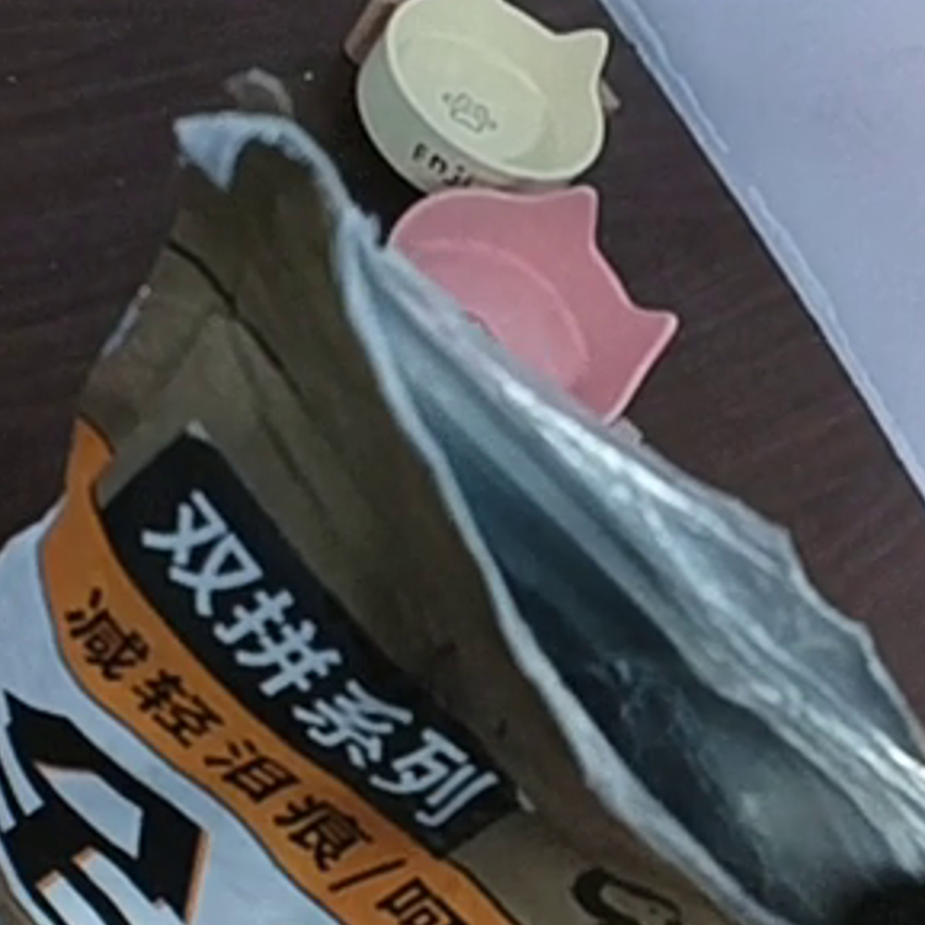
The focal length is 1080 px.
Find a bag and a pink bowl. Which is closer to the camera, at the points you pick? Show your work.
Bag: at (200, 702), depth ≈ 11.0 cm
Pink bowl: at (520, 260), depth ≈ 50.5 cm
Comparison: 11.0 < 50.5
Answer: bag
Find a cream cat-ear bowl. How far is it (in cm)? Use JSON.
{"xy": [472, 94], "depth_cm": 54.7}
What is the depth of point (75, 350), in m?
0.39
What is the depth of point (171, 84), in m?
0.47
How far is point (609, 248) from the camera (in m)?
0.60
